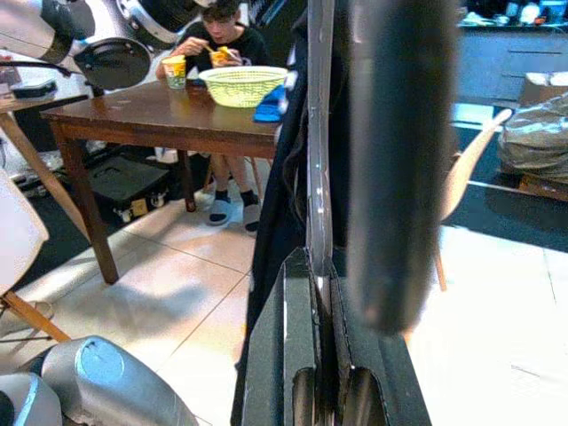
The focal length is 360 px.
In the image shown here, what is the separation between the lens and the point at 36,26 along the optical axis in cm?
29.4

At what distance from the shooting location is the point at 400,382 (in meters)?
0.064

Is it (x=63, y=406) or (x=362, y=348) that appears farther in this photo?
(x=63, y=406)

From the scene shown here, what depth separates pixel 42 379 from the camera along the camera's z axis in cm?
33.6

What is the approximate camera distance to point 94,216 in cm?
118.2

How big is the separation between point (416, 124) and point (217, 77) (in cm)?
102.6

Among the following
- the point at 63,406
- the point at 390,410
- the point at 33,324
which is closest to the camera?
the point at 390,410

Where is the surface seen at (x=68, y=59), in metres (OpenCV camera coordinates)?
(-0.190, -0.127, 0.318)

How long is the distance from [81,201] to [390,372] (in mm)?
1265

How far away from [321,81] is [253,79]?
0.909m

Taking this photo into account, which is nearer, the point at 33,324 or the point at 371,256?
the point at 371,256

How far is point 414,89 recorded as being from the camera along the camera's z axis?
6.0 cm

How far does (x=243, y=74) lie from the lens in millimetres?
1063

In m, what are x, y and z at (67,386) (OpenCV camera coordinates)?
(-0.208, 0.175, 0.343)

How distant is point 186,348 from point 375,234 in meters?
1.092

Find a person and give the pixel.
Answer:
(222, 40)

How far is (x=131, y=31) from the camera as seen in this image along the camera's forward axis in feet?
1.080

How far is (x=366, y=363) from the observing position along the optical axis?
6.4 cm

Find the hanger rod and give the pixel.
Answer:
(319, 133)
